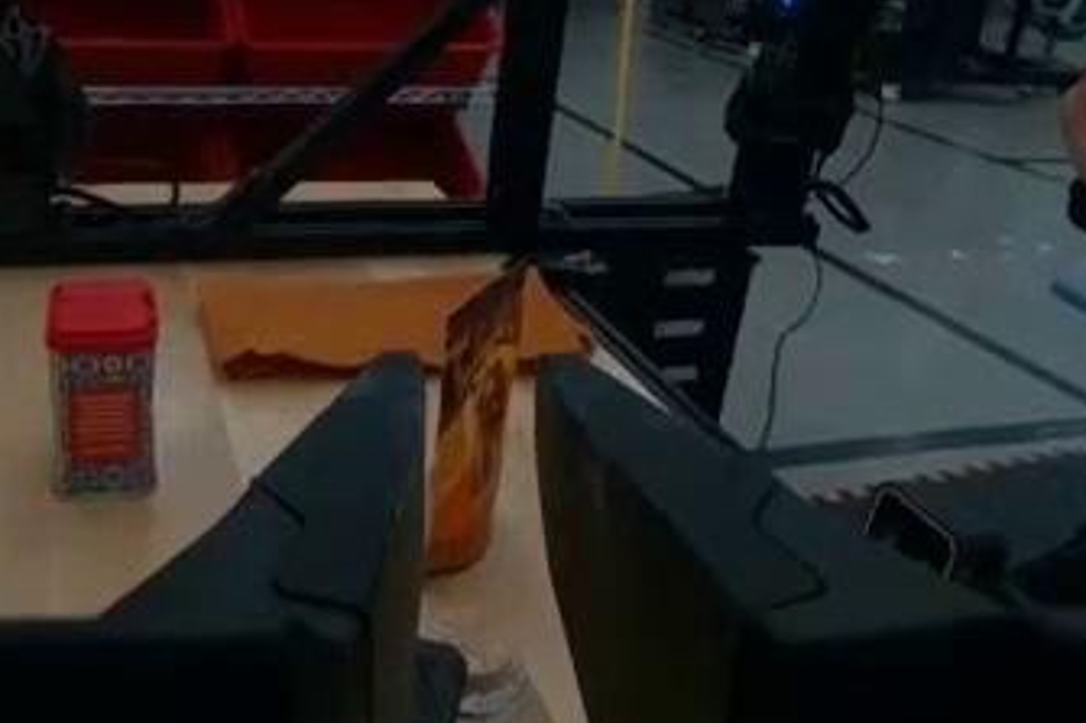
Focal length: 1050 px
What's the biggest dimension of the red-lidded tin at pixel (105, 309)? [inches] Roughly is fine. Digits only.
4
